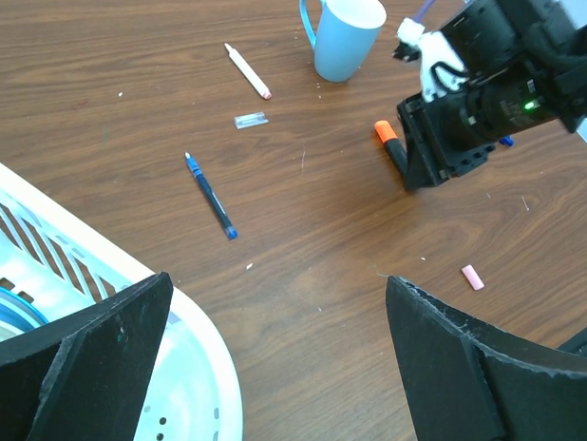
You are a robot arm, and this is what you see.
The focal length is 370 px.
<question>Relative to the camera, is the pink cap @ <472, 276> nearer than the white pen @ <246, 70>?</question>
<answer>Yes.</answer>
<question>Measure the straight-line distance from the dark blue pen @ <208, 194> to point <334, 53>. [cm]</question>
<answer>I get 26.7cm.</answer>
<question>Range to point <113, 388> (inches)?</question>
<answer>Roughly 4.0in from the viewpoint.</answer>
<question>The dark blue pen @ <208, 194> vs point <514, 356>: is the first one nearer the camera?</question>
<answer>No.</answer>
